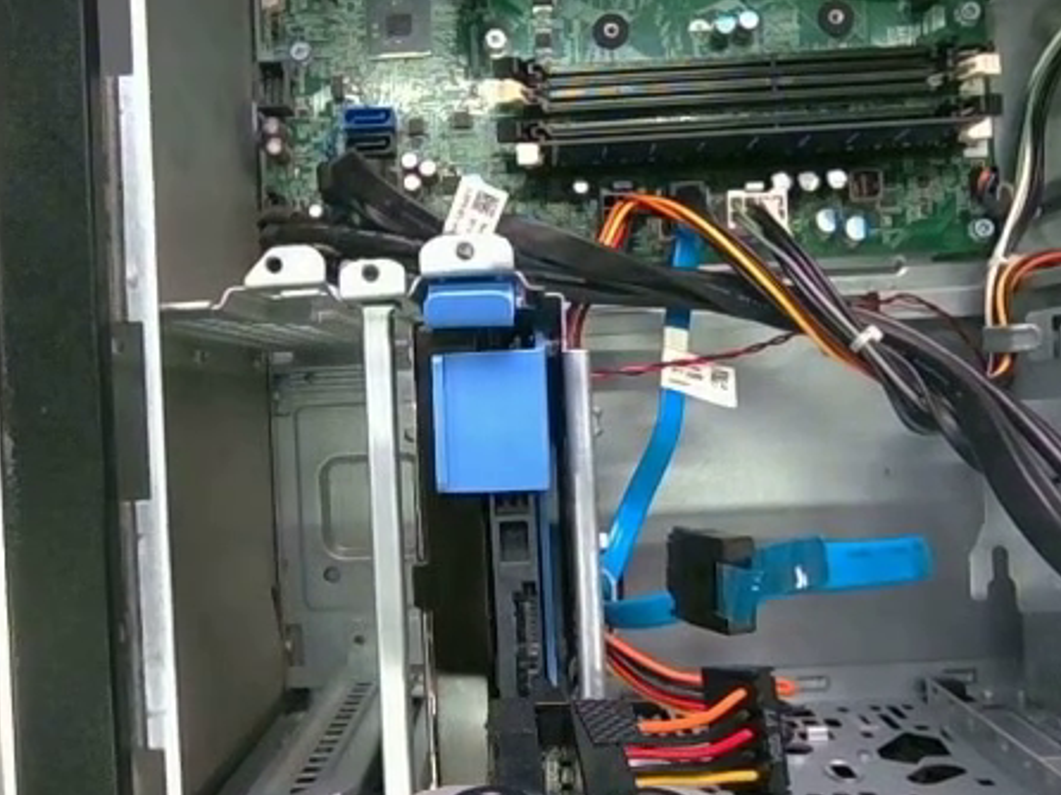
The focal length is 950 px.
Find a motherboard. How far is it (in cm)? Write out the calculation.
Position in the image: (560, 1)
Opposite edges: (258, 28), (988, 28)
Span in pixels = 988 − 258 = 730 px
Physical span ≈ 24.3 cm
Depth = focal length × physical span ÷ span in pixels = 950 × 24.3 ÷ 730 = 31.6 cm
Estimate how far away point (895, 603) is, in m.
0.327
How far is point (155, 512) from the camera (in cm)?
16.8
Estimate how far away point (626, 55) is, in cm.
31.5
